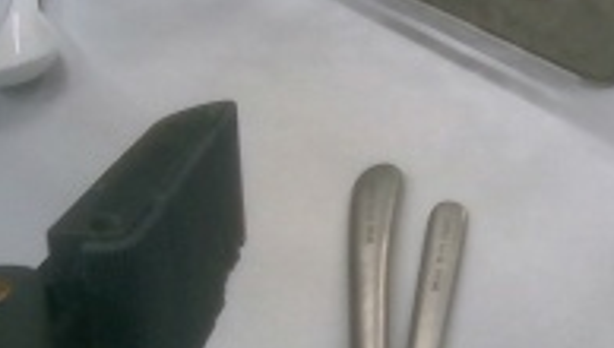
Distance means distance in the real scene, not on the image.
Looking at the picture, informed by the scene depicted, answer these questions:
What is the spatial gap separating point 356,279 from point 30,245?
124mm

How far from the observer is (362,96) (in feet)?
0.959

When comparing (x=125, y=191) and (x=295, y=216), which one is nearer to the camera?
(x=125, y=191)

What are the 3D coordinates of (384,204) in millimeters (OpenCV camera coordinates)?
(28, 10, 247)

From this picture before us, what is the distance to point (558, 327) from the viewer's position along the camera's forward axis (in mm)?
205

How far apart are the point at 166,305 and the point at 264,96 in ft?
0.763

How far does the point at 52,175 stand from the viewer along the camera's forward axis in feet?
0.966

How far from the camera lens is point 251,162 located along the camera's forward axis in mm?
279

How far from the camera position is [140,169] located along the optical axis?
0.269ft

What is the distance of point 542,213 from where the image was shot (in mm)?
234

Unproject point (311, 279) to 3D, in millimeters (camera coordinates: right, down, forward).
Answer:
(3, 35, 235)

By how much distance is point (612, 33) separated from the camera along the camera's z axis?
249mm

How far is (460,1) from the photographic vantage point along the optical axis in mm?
306

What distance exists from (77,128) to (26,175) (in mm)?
29

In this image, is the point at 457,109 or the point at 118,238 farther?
the point at 457,109

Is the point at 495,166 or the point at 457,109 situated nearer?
the point at 495,166

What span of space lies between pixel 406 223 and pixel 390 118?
54 millimetres

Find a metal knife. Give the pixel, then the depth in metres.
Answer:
(371, 302), 0.221 metres
